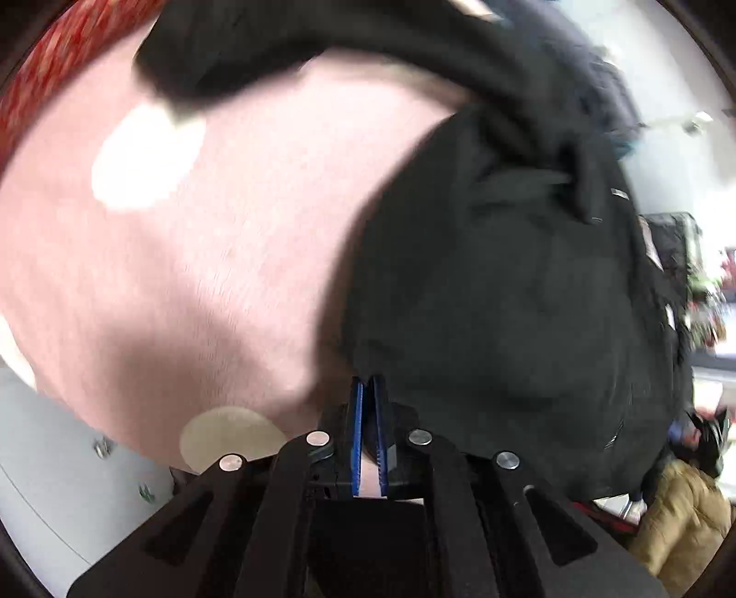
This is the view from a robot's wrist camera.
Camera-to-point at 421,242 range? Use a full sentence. Relative to the camera, the point at 421,242 sits at a depth of 15.3 cm.
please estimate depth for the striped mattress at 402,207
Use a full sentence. No striped mattress in view, so I can't say.
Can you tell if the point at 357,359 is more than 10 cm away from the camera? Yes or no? Yes
